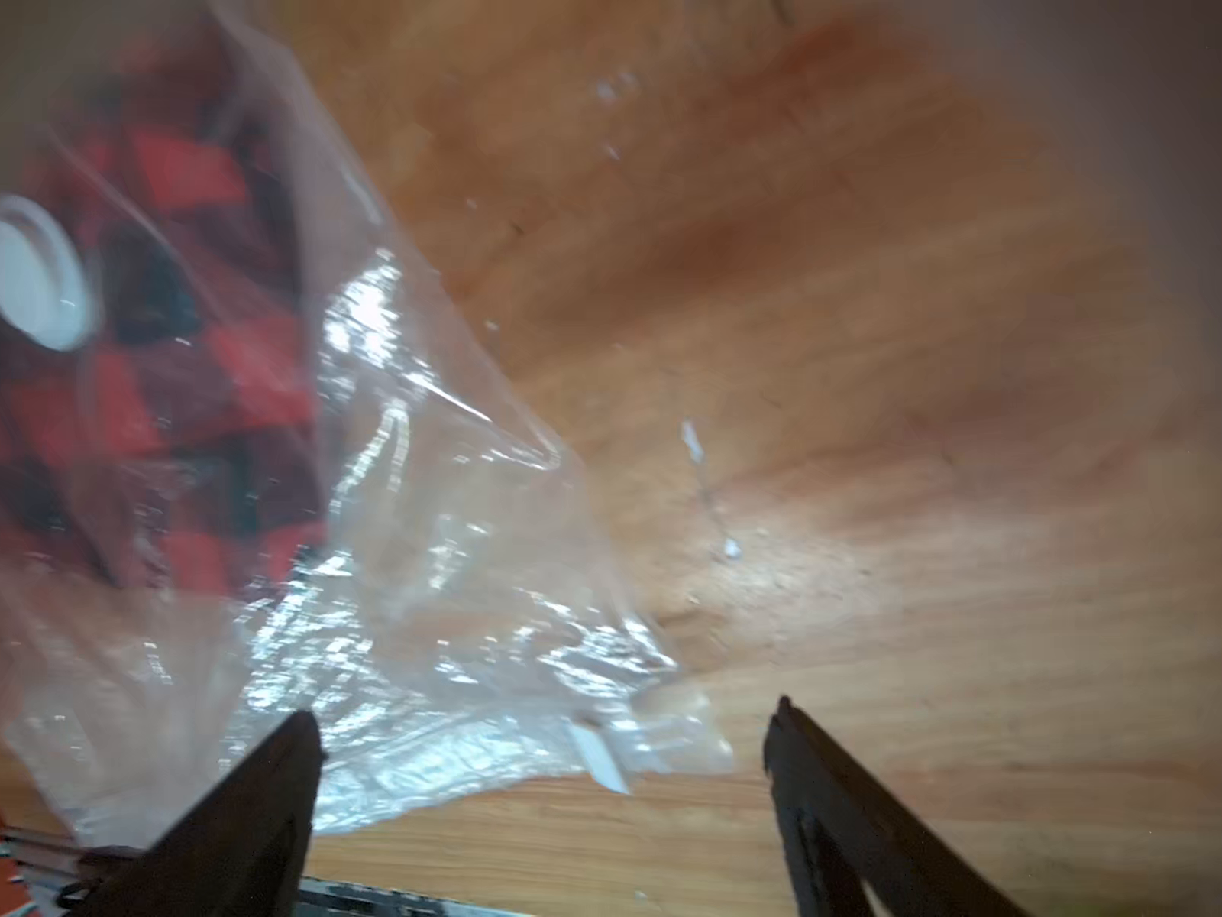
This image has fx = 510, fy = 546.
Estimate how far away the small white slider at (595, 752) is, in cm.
19.5
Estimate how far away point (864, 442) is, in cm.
14.0
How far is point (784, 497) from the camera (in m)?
0.15
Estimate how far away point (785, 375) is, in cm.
14.4
